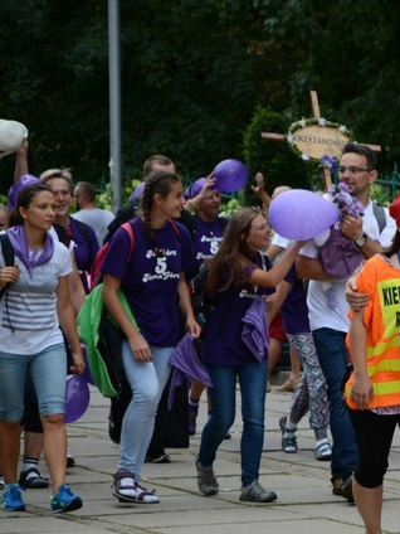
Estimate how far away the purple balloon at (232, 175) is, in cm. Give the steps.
Endpoints: (212, 175), (248, 175)
Physical size ≈ 25.4 cm
Size in pixels = 248 - 212 = 36 px
Focal length ≈ 3300 px
Distance = focal length * physical size / size in pixels = 3300 * 25.4 / 36 = 2328.3 cm
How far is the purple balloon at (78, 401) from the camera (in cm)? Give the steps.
Endpoints: (75, 374), (72, 423)
Physical size ≈ 33.2 cm
Size in pixels = sqrt((75 - 72)^2 + (423 - 374)^2) = 49 px
Distance = focal length * physical size / size in pixels = 3300 * 33.2 / 49 = 2235.9 cm
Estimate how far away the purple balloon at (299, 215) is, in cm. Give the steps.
Endpoints: (267, 215), (339, 215)
Physical size ≈ 37.3 cm
Size in pixels = 339 - 267 = 72 px
Distance = focal length * physical size / size in pixels = 3300 * 37.3 / 72 = 1709.6 cm
